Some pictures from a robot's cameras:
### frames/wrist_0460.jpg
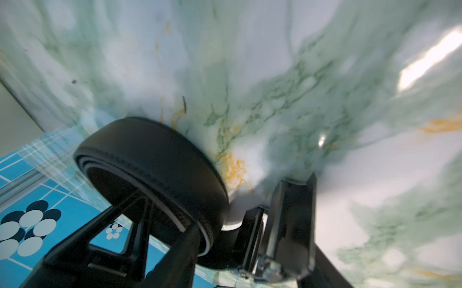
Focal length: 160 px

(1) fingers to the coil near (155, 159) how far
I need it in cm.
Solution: About 6.3 cm
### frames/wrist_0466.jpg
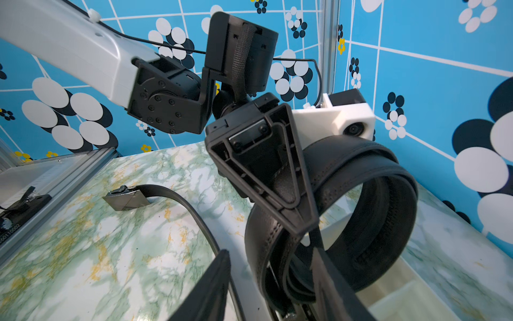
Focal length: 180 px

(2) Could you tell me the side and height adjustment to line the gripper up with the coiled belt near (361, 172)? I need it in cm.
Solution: Right: 5.3 cm, up: 3.5 cm
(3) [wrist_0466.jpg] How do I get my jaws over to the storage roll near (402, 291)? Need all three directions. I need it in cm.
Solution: Right: 11.4 cm, down: 7.5 cm, forward: 2.6 cm
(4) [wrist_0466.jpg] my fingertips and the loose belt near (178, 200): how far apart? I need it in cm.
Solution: About 28.9 cm
